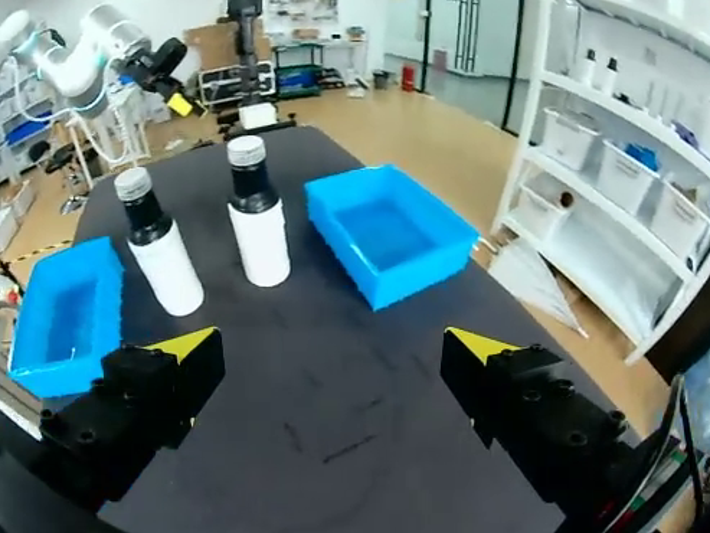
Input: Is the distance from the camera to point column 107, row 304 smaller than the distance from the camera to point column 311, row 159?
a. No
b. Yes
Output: b
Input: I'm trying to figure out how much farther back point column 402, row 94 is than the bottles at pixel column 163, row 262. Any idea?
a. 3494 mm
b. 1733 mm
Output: a
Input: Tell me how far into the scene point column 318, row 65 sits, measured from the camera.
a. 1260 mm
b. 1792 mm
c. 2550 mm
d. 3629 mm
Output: d
